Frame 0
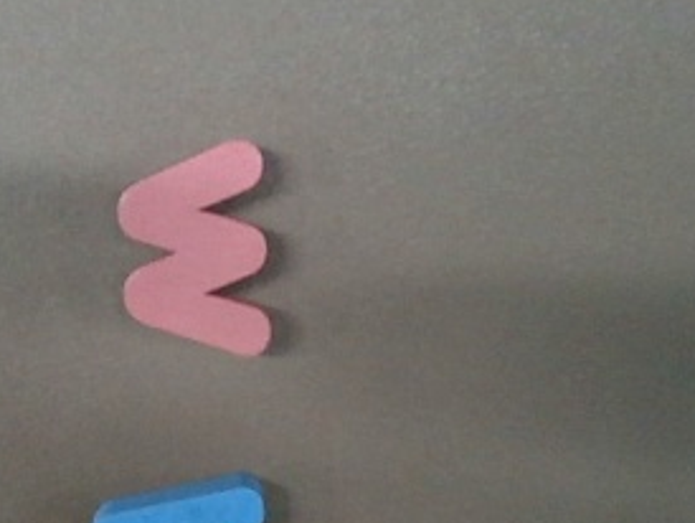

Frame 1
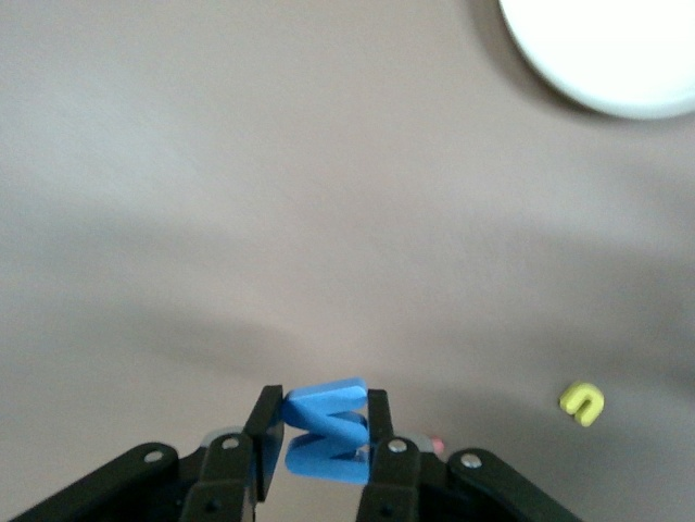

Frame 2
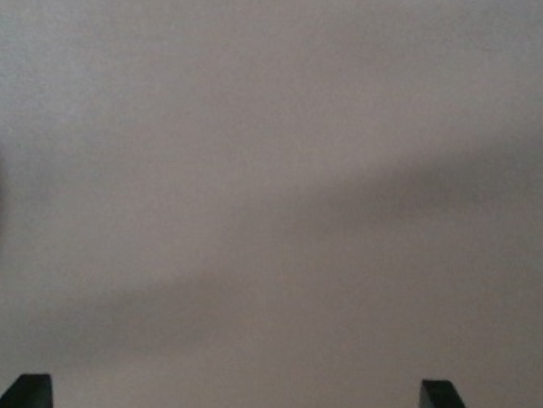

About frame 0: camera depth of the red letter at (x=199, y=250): 16.1cm
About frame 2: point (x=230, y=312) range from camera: 32.6cm
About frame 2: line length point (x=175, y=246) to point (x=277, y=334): 7.1cm
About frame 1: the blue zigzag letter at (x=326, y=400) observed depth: 14.4cm
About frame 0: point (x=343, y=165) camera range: 16.9cm
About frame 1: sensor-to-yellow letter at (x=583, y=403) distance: 30.0cm
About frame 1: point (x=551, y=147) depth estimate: 29.1cm
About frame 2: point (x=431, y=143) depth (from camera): 30.4cm
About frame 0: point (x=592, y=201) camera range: 17.4cm
